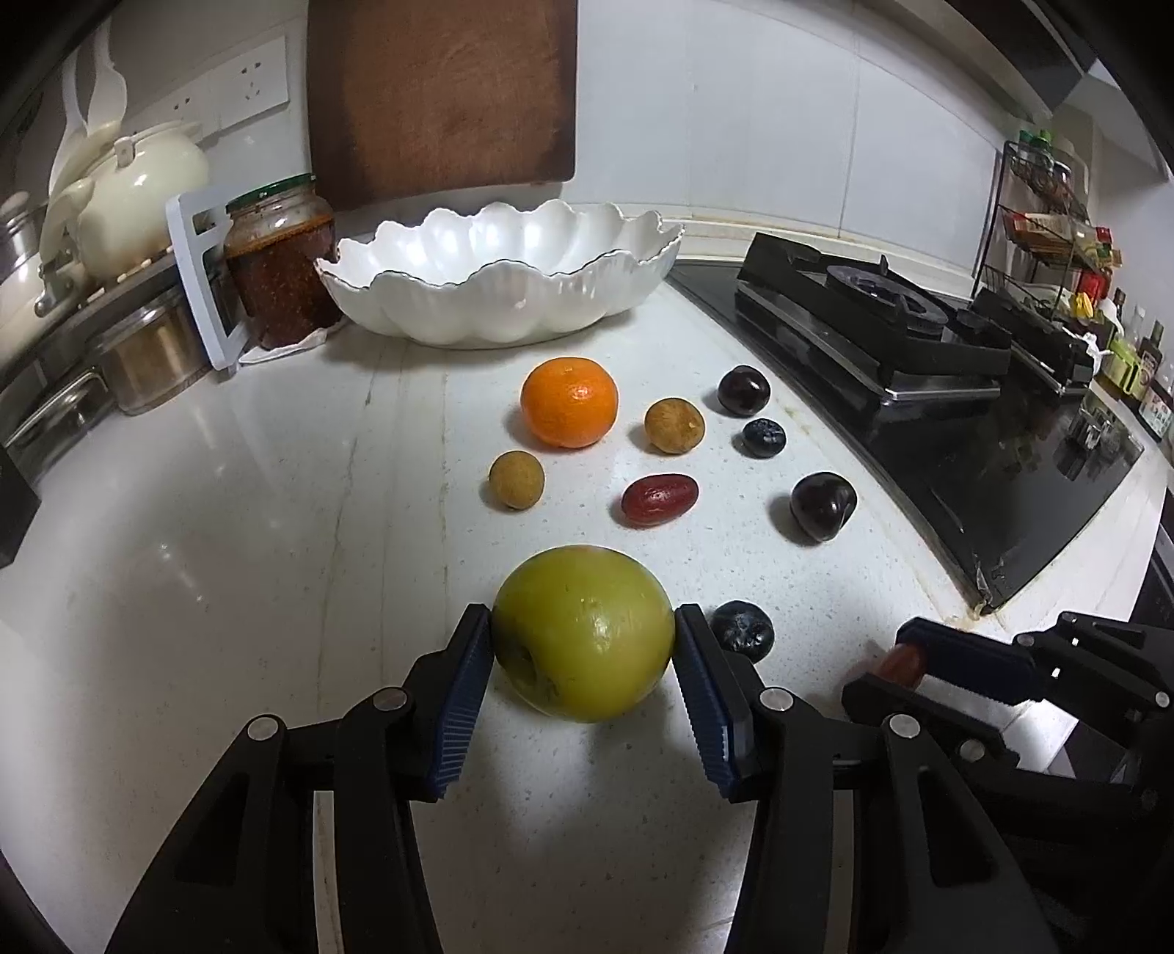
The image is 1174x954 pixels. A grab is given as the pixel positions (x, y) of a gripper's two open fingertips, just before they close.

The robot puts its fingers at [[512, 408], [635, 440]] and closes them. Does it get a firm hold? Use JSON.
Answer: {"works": true}

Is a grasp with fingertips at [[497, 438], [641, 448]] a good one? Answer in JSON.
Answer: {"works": false, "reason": "slips"}

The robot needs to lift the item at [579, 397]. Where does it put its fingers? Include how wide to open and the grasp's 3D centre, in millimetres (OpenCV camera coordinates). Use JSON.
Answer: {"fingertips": [[504, 422], [637, 418]], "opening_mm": 64, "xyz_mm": [-5, -37, 213]}

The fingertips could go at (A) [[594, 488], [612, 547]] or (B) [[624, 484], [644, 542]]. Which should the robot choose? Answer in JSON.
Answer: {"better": "B", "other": "slips"}

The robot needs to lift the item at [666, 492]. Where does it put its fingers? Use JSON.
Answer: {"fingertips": [[650, 467], [655, 555]]}

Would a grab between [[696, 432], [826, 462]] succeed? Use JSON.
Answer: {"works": false, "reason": "blocked"}

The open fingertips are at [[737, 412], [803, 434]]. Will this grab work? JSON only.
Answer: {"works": false, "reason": "misses"}

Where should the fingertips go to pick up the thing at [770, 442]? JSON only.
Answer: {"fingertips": [[715, 431], [809, 459]]}

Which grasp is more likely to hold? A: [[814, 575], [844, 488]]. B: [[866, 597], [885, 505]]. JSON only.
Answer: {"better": "A", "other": "misses"}

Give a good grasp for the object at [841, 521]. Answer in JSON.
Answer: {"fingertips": [[762, 474], [868, 567]]}

